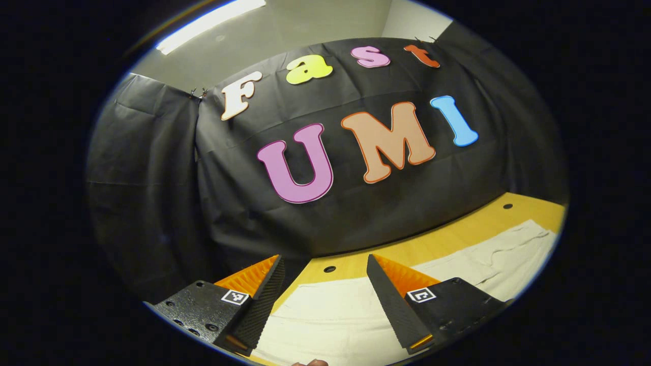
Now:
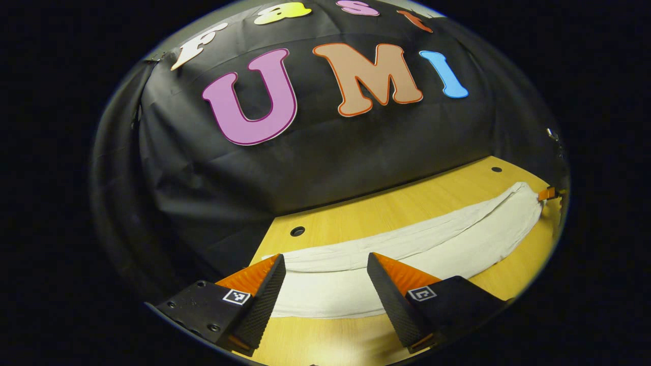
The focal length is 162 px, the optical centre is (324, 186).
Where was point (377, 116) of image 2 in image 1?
[395, 177]
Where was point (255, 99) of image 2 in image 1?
[301, 166]
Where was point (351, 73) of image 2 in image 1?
[372, 143]
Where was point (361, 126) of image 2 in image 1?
[383, 187]
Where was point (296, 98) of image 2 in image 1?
[332, 169]
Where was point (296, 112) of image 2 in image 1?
[333, 180]
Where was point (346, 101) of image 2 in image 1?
[369, 170]
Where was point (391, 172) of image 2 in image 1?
[406, 219]
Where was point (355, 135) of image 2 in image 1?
[376, 194]
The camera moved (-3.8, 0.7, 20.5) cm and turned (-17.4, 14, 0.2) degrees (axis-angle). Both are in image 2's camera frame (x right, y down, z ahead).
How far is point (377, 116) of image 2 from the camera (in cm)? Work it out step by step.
Match in image 1: (395, 177)
Lens distortion: too large to triangulate
Depth ≈ 42.4 cm
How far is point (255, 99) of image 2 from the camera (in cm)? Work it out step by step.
Match in image 1: (301, 166)
Lens distortion: too large to triangulate
Depth ≈ 37.1 cm
